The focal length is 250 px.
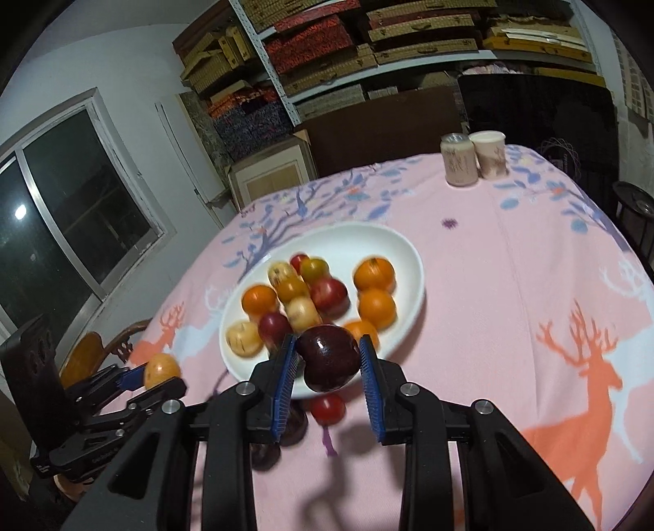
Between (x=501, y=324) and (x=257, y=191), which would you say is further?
(x=257, y=191)

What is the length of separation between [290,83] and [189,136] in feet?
2.46

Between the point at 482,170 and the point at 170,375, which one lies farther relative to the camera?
the point at 482,170

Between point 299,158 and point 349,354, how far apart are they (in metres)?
1.41

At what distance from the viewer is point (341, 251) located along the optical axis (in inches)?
14.16

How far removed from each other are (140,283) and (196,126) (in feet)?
3.57

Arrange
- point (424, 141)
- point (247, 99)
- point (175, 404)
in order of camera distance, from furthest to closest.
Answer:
point (247, 99) > point (424, 141) > point (175, 404)

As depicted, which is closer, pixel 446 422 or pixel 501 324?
pixel 446 422

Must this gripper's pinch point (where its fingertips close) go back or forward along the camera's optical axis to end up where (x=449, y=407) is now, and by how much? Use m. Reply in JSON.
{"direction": "back", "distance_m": 0.059}

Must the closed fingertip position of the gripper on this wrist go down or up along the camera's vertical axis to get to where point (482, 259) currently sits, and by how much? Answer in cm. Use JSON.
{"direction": "up", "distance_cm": 5.9}

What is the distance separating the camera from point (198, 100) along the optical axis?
1.27 meters

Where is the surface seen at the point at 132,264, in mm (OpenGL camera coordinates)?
(-1114, 83, -1109)

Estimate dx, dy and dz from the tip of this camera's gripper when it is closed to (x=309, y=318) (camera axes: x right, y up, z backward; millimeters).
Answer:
(-20, -4, -120)

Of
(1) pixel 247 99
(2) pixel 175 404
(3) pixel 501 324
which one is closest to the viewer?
(2) pixel 175 404

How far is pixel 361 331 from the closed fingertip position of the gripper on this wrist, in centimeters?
8.7

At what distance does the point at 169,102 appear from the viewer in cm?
107.8

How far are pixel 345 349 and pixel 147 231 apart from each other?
62.85 inches

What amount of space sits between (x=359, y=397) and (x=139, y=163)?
5.193 feet

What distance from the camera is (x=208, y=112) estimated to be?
1.35m

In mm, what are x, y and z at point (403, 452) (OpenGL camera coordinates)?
(57, -134, -154)

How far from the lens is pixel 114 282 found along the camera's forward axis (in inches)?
39.35

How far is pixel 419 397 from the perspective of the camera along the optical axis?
0.07 m

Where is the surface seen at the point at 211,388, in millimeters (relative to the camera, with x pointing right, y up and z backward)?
(-148, -138, -271)

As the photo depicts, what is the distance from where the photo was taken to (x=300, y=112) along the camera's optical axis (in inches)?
47.94

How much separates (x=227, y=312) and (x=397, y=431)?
11.96 inches

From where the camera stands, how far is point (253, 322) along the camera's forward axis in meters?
0.29

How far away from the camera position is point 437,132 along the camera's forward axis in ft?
3.37
